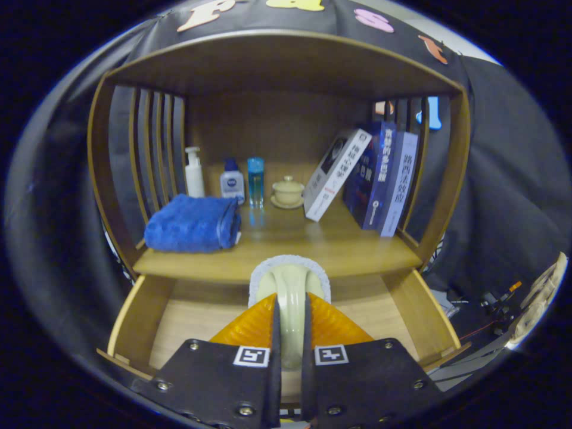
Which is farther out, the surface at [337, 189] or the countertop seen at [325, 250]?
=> The surface at [337, 189]
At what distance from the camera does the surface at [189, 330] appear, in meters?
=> 0.258 meters
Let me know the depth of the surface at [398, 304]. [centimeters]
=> 31.2 centimeters
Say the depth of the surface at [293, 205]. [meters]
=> 0.499 meters
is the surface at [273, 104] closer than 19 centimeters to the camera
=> Nope
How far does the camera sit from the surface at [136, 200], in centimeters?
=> 53.9 centimeters
